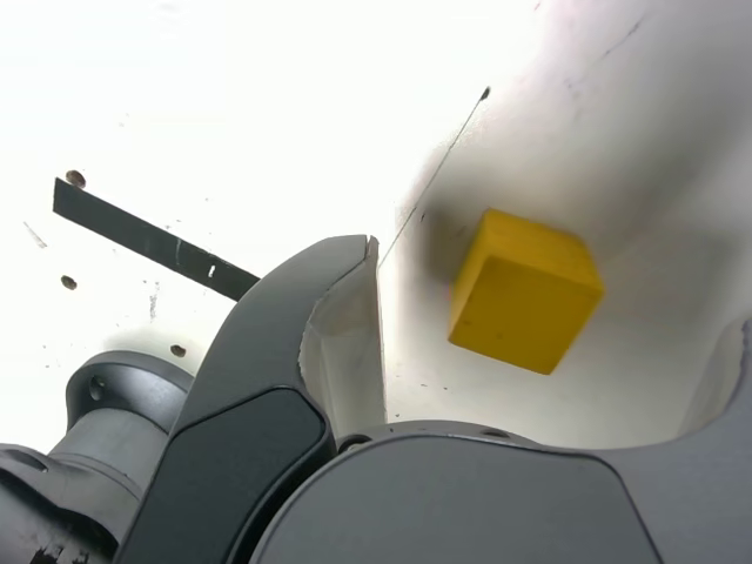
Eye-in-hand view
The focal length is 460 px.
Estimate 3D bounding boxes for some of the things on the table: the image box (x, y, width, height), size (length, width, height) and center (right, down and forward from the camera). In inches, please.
1. yellow cube: [449, 209, 155, 166], [1.6, 1.6, 1.6], [2.1, 0.0, 6.8] in

